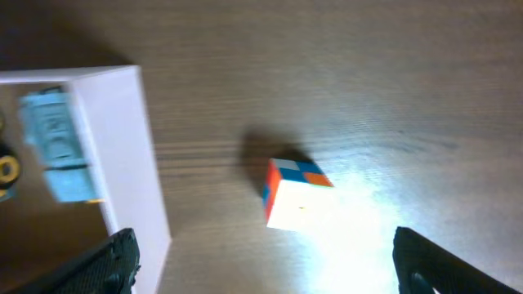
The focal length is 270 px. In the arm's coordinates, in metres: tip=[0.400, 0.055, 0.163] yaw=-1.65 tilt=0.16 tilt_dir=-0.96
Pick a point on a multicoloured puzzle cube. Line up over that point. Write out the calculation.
Multicoloured puzzle cube: at (298, 191)
Where the gripper would land: (238, 125)
Error right in the picture ≈ 0.049 m
Error up in the picture ≈ -0.047 m
Picture right, in the arm's axes = (cos(yaw), sin(yaw)) = (cos(-1.65), sin(-1.65)) = (-0.079, -0.997)
Picture up, in the arm's axes = (-sin(yaw), cos(yaw)) = (0.997, -0.079)
Move = error right × picture right + error up × picture up = 0.049 × (-0.079, -0.997) + (-0.047) × (0.997, -0.079) = (-0.051, -0.045) m
Target = tip + move = (0.400, 0.055) + (-0.051, -0.045) = (0.349, 0.010) m
Length of the move = √((-0.051)² + (-0.045)²) = 0.068 m
Lined up before the move (within 0.02 m)? 0.068 ≥ 0.02, so no
